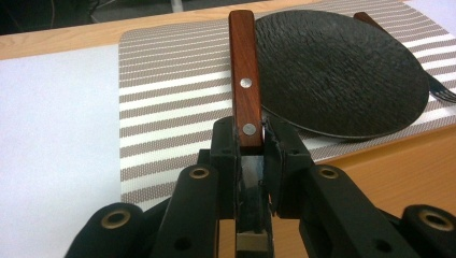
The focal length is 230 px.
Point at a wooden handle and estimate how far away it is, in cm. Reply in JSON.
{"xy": [243, 75], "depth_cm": 10.3}
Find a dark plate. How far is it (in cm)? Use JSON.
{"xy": [344, 69], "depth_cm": 27.0}
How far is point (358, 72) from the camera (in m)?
0.267
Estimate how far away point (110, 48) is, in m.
0.300
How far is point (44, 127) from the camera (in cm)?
22.6
